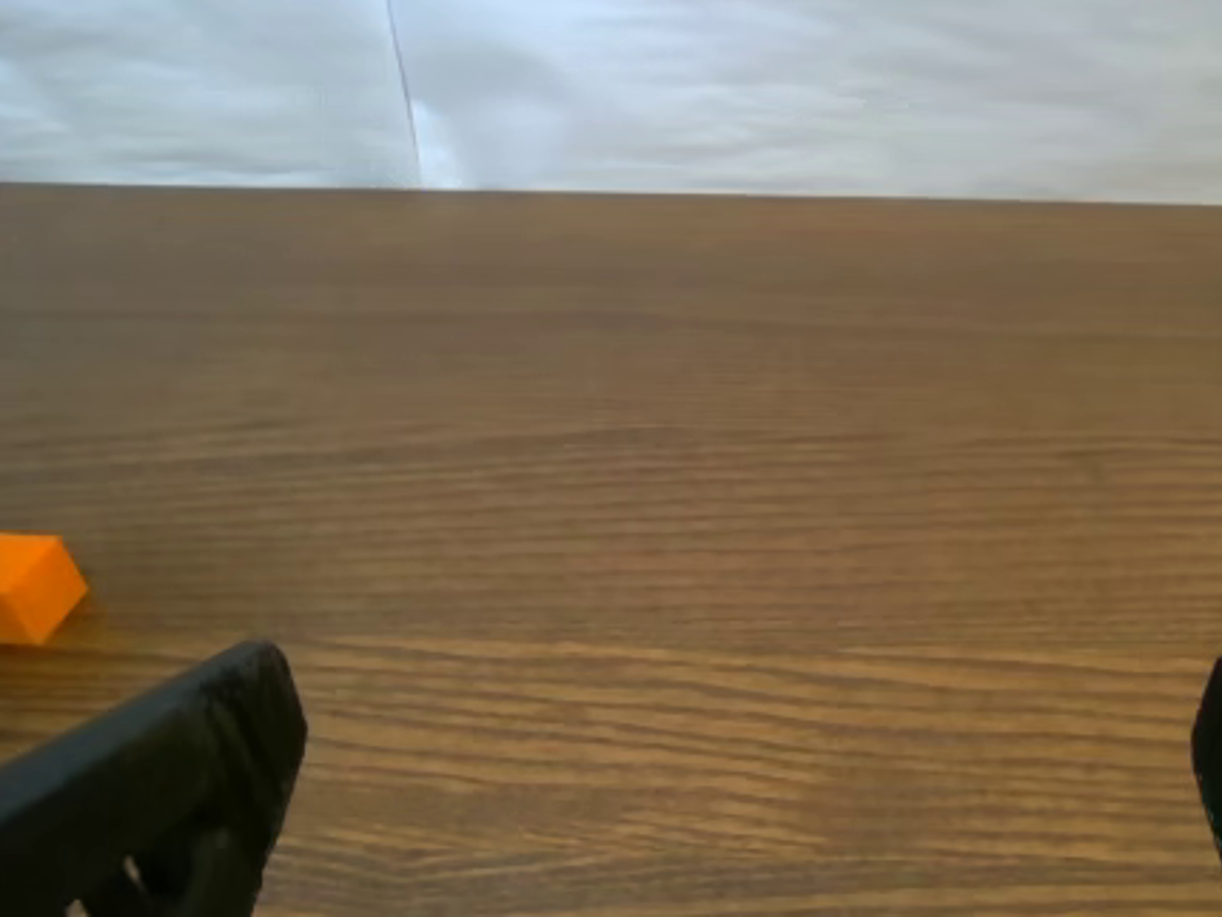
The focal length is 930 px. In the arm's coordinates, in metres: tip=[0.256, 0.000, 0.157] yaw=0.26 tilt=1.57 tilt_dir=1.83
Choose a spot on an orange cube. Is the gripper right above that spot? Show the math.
Orange cube: at (9, 590)
Going straight down, the gripper lands: below the picture
Gap right in the picture ~ -0.247 m
Gap up in the picture ~ 0.133 m
Picture right, in the arm's axes = (cos(yaw), sin(yaw)) = (cos(0.26), sin(0.26)) = (0.966, 0.257)
Picture up, in the arm's axes = (-sin(yaw), cos(yaw)) = (-0.257, 0.966)
Move = gap right * picture right + gap up * picture up = -0.247 * (0.966, 0.257) + 0.133 * (-0.257, 0.966) = (-0.273, 0.065) m
Target = tip + move = (0.256, 0.000) + (-0.273, 0.065) = (-0.017, 0.065) m
Distance to move = sqrt((-0.273)**2 + 0.065**2) = 0.281 m
Lined up (within 0.02 m)? 0.281 >= 0.02, so no
